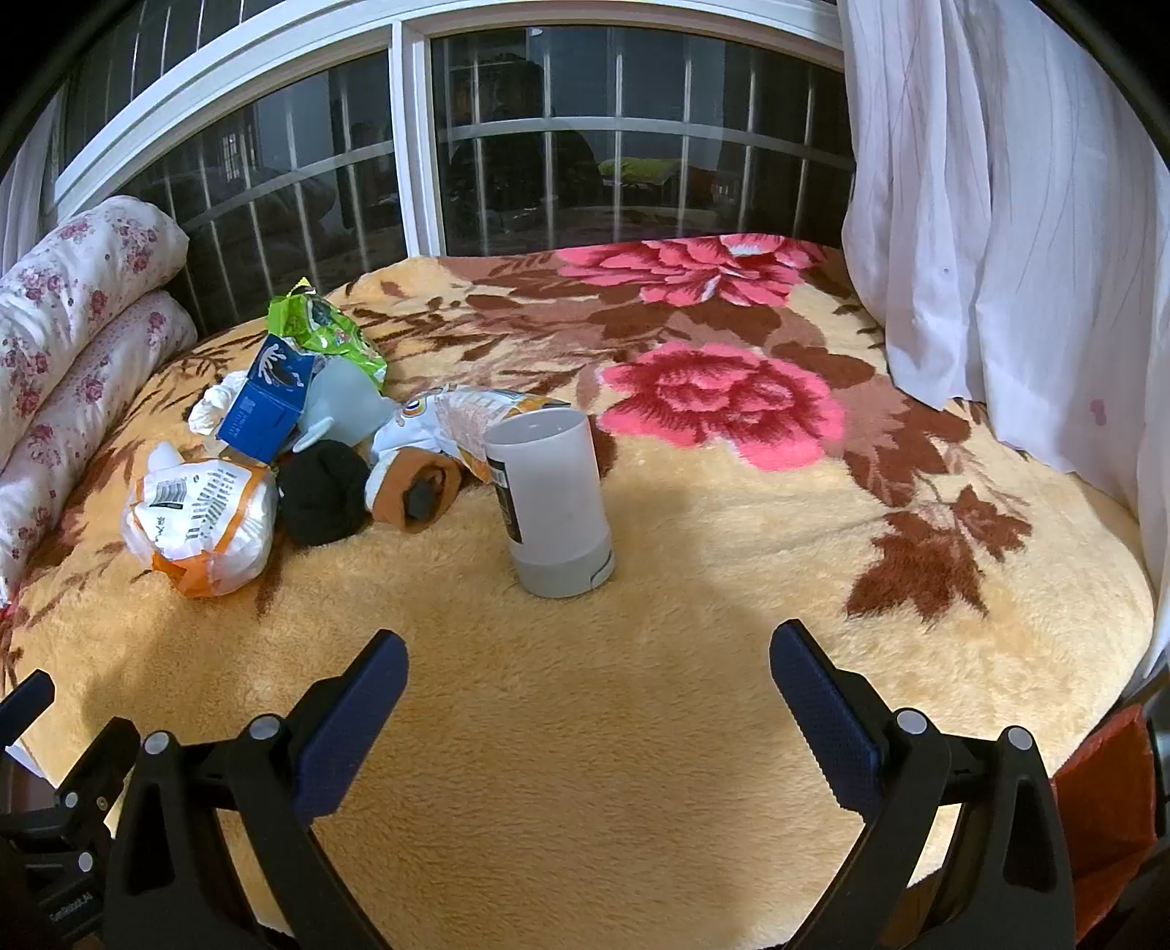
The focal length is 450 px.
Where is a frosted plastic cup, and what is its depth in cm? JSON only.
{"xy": [542, 460], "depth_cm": 17.8}
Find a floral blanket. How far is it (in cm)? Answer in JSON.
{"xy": [594, 769], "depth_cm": 14.0}
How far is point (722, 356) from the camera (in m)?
0.379
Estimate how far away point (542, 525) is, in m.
0.189
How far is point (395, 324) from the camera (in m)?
0.434
